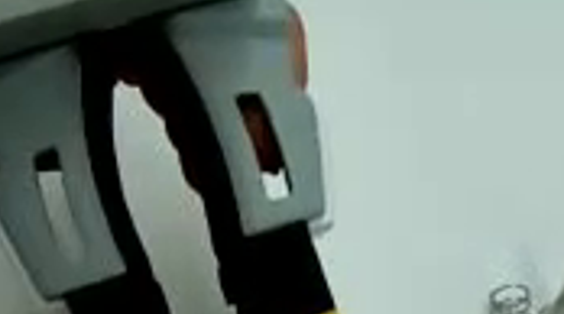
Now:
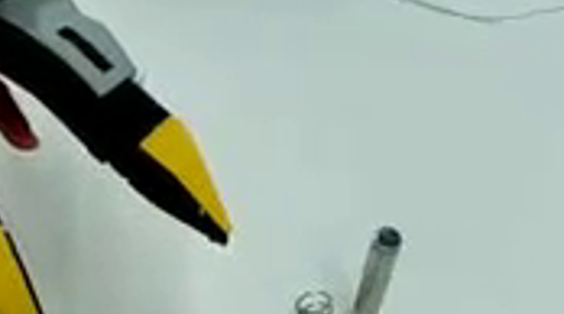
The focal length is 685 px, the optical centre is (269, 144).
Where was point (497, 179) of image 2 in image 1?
out of view
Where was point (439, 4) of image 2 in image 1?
out of view
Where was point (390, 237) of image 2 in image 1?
out of view
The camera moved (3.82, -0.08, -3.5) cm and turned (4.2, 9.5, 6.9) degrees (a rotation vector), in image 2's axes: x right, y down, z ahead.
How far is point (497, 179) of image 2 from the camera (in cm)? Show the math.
Same point in image 1: out of view, so can't triangulate
Depth by eye ≈ 37.0 cm
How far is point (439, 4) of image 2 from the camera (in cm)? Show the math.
Same point in image 1: out of view, so can't triangulate
Depth by eye ≈ 52.6 cm
